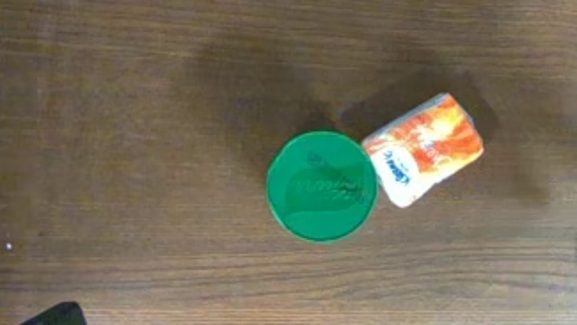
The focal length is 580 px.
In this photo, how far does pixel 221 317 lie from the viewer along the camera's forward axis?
0.43 m

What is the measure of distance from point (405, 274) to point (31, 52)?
1.018 ft

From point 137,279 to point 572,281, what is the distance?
32.3cm

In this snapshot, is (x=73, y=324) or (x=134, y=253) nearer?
(x=73, y=324)

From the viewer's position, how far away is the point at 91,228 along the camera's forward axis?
0.43 m

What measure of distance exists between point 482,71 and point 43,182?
0.33 meters

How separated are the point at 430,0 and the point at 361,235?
0.605 feet

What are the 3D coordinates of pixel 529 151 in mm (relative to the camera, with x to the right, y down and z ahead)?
(186, -8, 422)

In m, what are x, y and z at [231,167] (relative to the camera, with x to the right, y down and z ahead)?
(-0.039, 0.003, 0.429)

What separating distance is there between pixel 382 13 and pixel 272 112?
11.1cm

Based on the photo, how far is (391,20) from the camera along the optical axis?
423 millimetres

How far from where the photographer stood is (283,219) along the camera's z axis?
1.131 feet

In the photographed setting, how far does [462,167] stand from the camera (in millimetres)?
424

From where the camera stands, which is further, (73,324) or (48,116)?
(48,116)

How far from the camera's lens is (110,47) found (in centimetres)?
42.9

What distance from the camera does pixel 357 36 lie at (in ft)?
1.39

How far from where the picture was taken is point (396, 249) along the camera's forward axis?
0.43m

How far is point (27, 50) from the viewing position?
431mm

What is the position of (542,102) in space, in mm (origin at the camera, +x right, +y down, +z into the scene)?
(197, -46, 421)

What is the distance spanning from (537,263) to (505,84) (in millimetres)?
140
